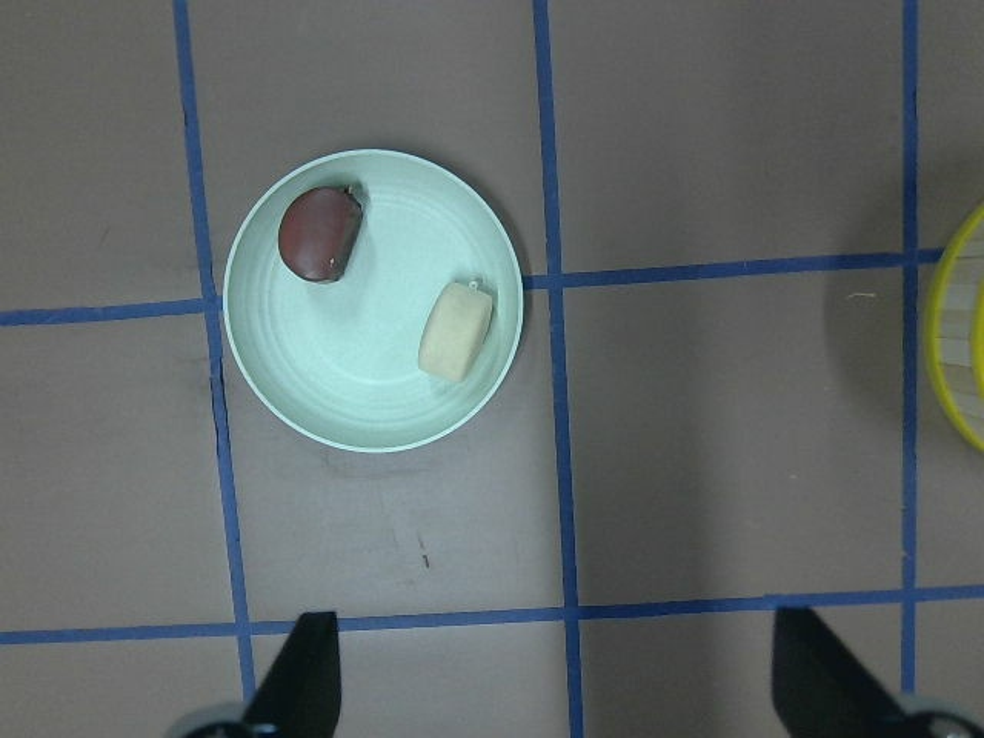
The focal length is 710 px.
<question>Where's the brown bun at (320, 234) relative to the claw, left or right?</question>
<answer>Left.</answer>
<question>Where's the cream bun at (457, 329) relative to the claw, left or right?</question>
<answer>Left.</answer>
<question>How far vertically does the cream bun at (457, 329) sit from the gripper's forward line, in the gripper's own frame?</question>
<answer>Up 5.3 cm.</answer>
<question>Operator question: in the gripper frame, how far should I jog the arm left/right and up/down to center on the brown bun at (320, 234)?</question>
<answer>Left 12.4 cm; up 11.3 cm.</answer>
